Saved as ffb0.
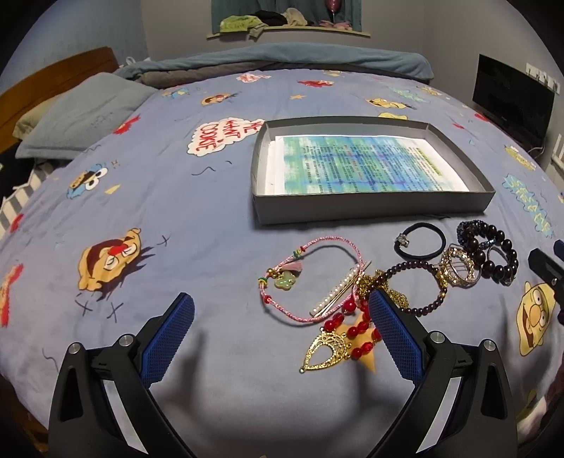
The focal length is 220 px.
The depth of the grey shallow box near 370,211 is 0.192 meters.
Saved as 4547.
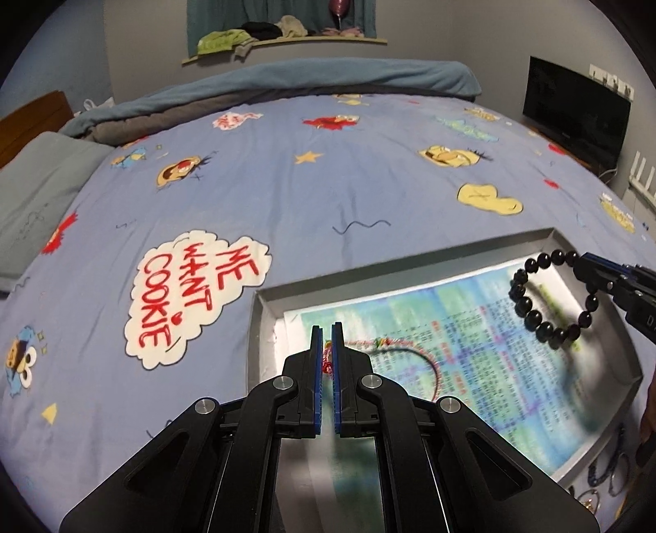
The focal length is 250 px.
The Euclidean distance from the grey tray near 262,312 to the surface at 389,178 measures 0.244 meters.
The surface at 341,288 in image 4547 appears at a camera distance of 0.175 meters.
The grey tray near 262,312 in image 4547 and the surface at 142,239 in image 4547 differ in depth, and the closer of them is the grey tray near 262,312 in image 4547.
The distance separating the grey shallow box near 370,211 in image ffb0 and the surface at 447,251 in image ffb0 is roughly 0.086 meters.
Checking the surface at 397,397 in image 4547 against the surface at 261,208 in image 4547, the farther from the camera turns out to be the surface at 261,208 in image 4547.
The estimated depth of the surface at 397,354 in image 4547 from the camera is 0.157 meters.
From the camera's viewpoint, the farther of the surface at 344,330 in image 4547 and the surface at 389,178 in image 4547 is the surface at 389,178 in image 4547.
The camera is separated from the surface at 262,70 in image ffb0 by 0.873 meters.
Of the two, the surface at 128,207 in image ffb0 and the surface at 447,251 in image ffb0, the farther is the surface at 128,207 in image ffb0.
